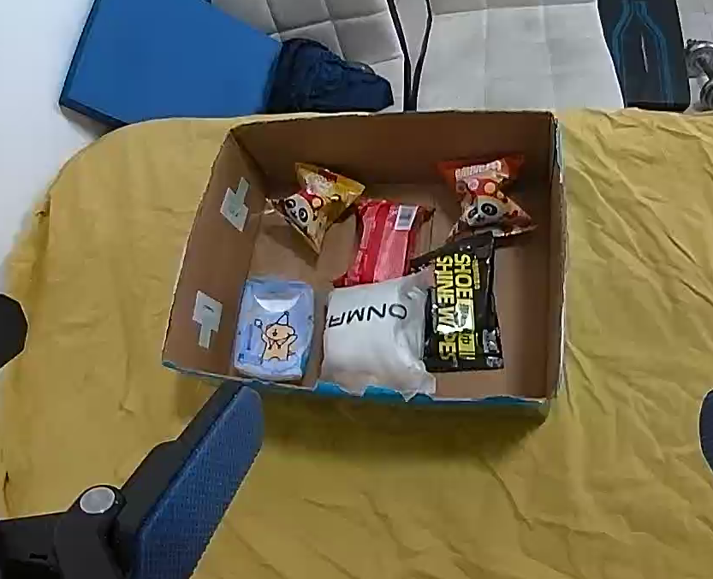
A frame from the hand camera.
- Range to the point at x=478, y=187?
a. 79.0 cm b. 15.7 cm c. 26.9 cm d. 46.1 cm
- d
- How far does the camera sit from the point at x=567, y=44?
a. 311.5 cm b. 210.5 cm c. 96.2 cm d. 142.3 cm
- c
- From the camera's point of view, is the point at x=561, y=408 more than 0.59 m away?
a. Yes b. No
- b
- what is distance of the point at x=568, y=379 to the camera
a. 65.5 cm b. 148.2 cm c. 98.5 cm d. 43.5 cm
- d
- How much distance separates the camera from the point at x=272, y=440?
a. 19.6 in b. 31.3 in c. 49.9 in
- a
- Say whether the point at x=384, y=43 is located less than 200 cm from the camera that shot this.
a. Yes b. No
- a
